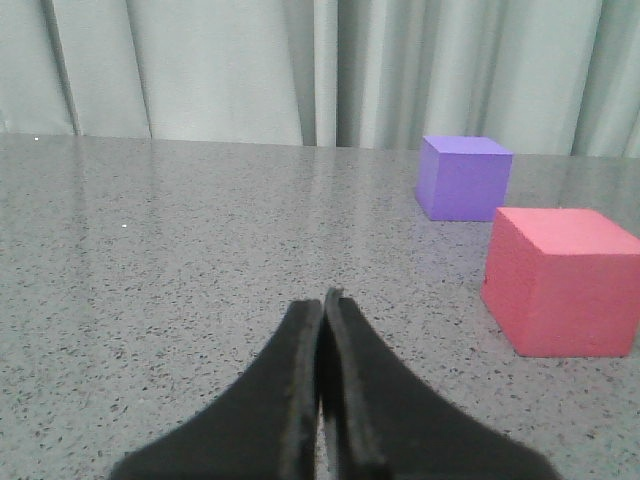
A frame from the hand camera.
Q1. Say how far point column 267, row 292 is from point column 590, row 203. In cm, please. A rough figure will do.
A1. 34 cm.

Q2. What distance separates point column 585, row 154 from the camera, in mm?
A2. 656 mm.

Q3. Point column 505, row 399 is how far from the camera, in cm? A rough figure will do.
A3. 22 cm.

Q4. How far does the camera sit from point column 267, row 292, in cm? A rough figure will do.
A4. 30 cm.

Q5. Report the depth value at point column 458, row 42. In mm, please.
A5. 601 mm.

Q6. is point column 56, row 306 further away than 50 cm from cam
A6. No.

